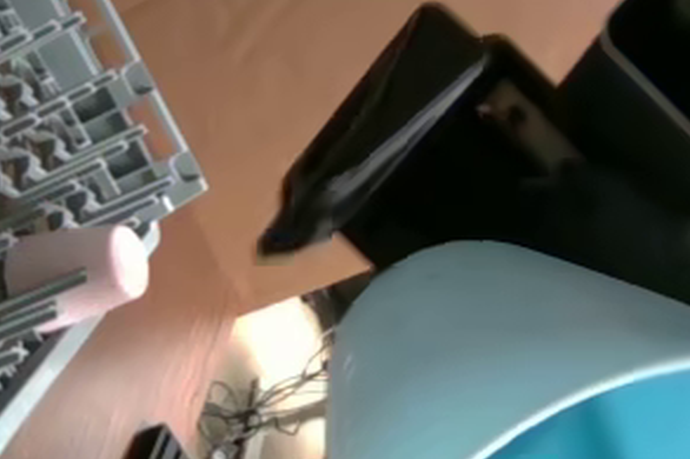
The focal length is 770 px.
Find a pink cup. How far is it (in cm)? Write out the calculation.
Pixel: (118, 262)
Opposite edges: (68, 229), (88, 319)
Apparent size = sqrt((88 - 68)^2 + (319 - 229)^2) = 92 px
Actual size ≈ 6.7 cm
Depth = focal length * actual size / apparent size = 770 * 6.7 / 92 = 56.1 cm
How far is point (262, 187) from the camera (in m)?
0.96
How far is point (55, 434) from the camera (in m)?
0.59
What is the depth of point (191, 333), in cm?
87.4
